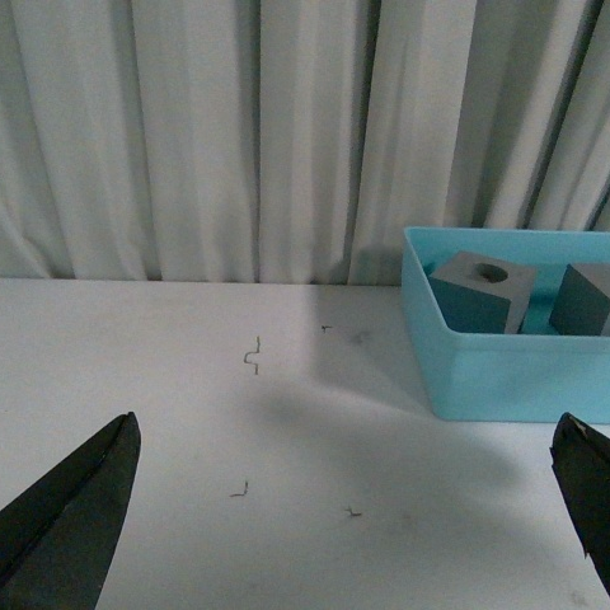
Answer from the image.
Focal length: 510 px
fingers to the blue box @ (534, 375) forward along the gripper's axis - 27 centimeters
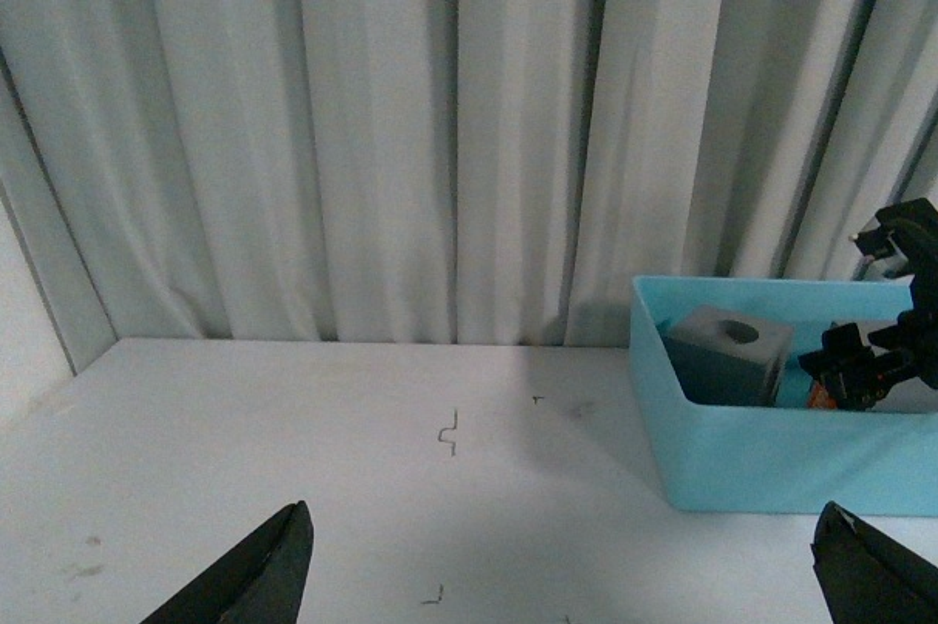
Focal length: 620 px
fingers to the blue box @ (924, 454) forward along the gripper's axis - 27 centimeters
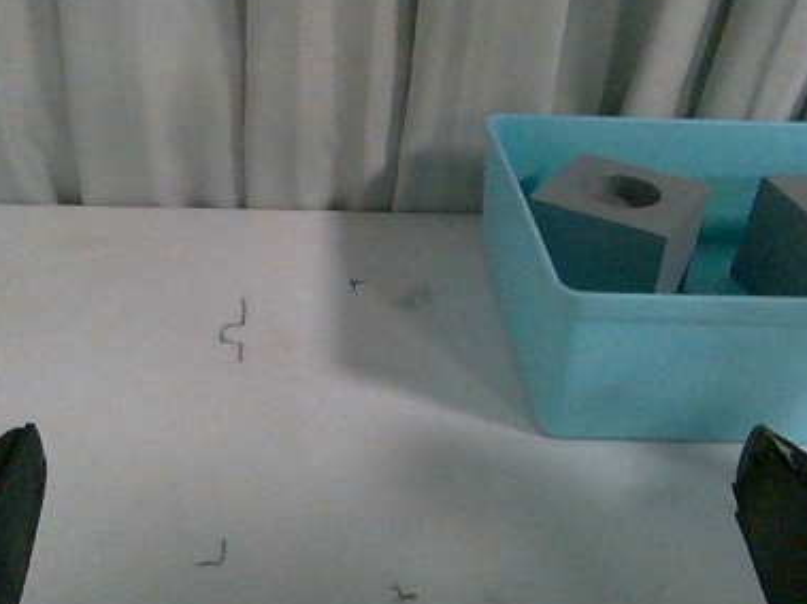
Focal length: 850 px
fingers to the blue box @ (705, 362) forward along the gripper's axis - 27 centimeters
